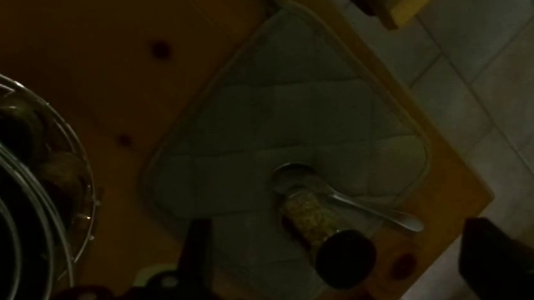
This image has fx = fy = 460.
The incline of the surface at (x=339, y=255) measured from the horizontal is 8 deg.
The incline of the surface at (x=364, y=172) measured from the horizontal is 1 deg.
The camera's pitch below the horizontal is 70 deg.
